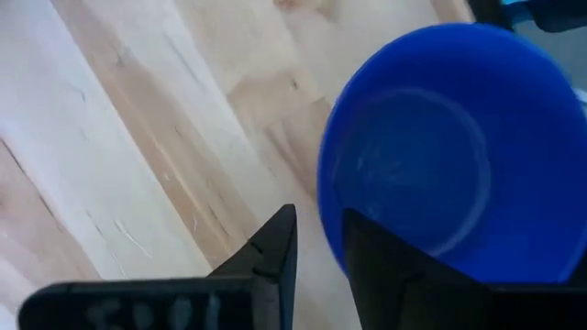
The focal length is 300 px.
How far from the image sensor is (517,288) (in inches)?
1.43

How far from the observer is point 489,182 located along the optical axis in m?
0.158

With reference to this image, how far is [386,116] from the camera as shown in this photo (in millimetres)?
151

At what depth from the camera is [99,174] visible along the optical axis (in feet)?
0.442

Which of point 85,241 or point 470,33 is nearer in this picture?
point 470,33

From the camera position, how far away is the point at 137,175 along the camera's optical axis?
13.8cm

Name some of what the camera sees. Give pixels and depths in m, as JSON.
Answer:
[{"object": "deep purple-blue mini bowl", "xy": [459, 156], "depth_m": 0.159}]

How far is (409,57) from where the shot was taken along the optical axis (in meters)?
0.127

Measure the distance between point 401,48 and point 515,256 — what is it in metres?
0.110

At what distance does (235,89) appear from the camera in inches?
5.69

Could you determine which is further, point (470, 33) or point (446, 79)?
point (446, 79)

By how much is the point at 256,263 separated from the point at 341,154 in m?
0.093

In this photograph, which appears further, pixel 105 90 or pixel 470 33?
pixel 105 90

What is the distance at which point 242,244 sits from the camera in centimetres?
14.7

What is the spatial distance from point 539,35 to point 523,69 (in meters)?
0.077

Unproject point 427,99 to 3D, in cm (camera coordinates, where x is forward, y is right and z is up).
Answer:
(15.1, 6.7, 3.5)

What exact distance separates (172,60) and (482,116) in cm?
15.4

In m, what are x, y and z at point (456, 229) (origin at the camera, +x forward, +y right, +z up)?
(0.161, 0.087, -0.034)
